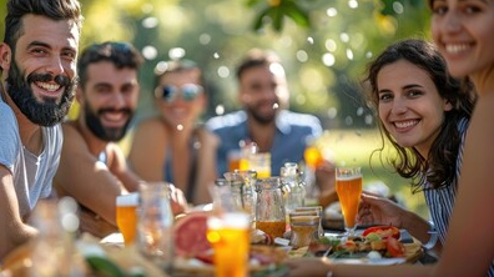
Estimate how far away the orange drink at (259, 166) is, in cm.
558.2
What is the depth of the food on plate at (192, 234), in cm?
297.7
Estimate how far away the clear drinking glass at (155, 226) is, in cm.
274.0
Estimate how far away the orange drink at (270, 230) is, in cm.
417.6
